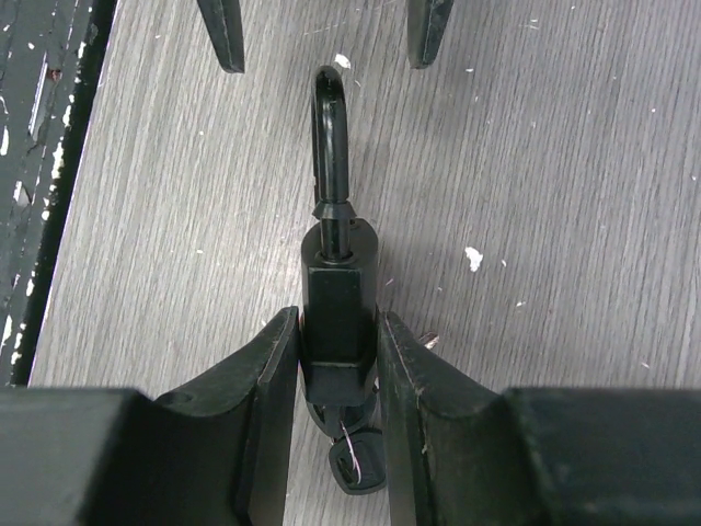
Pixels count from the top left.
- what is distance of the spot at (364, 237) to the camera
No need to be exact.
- 5 in.
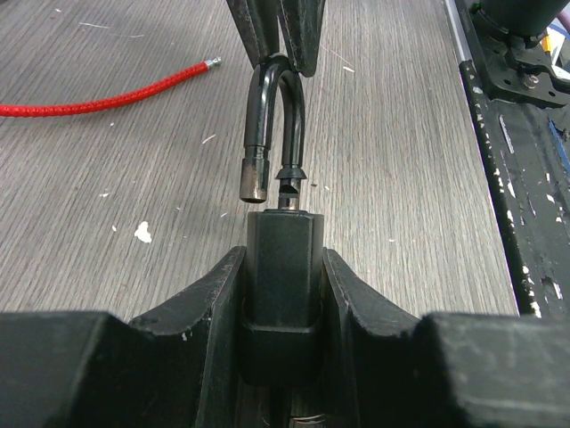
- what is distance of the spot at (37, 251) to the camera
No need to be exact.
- 6 in.
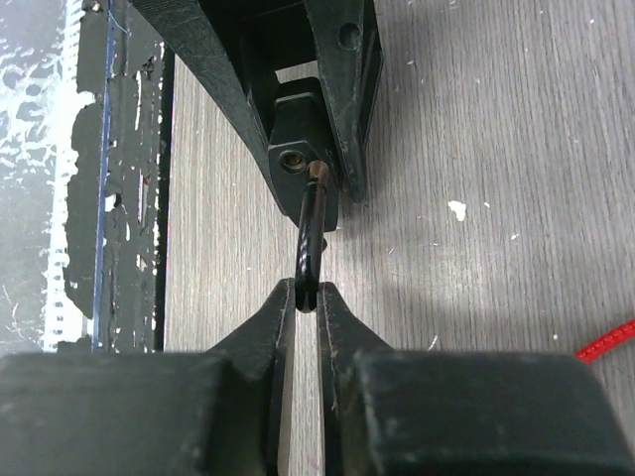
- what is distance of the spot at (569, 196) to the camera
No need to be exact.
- 6 in.
